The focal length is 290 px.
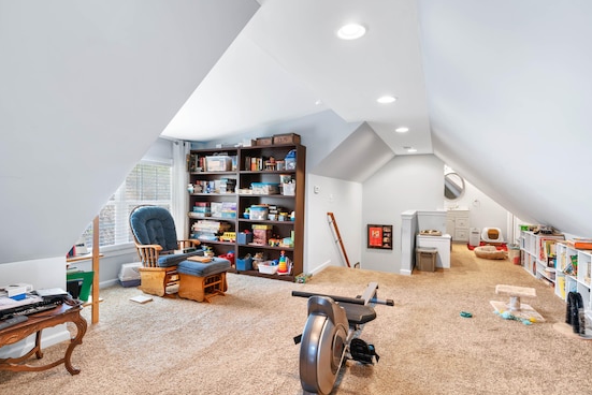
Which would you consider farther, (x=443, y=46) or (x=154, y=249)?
(x=154, y=249)

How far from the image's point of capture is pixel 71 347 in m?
2.02

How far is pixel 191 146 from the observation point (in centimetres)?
546

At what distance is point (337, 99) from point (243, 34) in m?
1.45

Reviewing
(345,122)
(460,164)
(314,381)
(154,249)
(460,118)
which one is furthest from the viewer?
(460,164)

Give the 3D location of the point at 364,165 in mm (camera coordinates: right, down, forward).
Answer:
(1432, -660, 6228)

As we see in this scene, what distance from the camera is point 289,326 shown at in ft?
9.40

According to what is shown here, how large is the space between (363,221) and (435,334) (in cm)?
476

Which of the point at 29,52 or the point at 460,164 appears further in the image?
the point at 460,164

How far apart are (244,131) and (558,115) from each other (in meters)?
4.23

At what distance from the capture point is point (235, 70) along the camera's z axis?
292 centimetres

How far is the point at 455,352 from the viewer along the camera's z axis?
245cm

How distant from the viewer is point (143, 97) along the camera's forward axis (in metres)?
1.68

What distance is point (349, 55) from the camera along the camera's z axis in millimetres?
2289

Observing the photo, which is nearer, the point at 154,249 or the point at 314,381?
the point at 314,381

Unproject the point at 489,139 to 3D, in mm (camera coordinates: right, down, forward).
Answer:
(1772, -536, 2765)

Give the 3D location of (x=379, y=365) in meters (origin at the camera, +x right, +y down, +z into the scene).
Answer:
(0.63, 1.27, 2.24)

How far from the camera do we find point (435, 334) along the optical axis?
9.12ft

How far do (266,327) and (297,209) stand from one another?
6.47ft

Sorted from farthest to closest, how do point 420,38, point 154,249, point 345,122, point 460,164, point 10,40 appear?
point 460,164 → point 345,122 → point 154,249 → point 420,38 → point 10,40

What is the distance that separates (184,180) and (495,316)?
488cm

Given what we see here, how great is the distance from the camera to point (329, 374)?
1.78 metres

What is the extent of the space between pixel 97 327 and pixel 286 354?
6.08 feet
